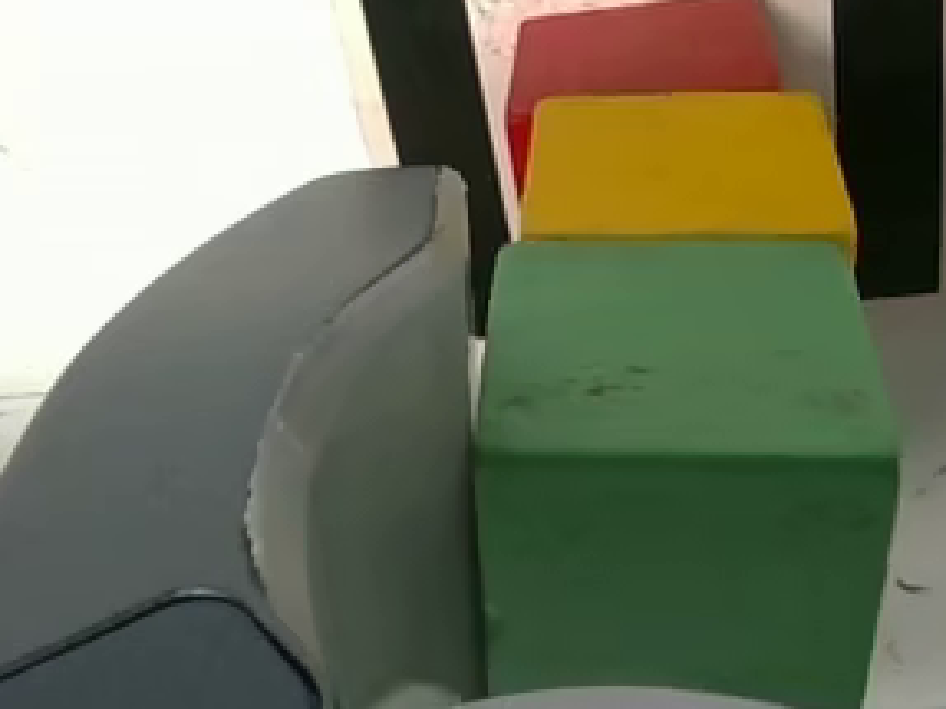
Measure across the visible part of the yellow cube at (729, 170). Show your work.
Real size ≈ 4.0 cm
Edge pixels: (528, 156), (840, 178)
Size in the image = √((840 - 528)² + (178 - 156)²) = 313 px
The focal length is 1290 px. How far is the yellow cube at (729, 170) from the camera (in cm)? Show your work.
Depth = focal length × real size / size in the image = 1290 × 4.0 / 313 = 16.5 cm
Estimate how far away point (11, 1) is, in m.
0.232
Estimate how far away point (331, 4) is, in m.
0.226
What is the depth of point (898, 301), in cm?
24.8
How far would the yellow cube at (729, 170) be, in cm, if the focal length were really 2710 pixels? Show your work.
Depth = focal length × real size / size in the image = 2710 × 4.0 / 313 = 34.6 cm
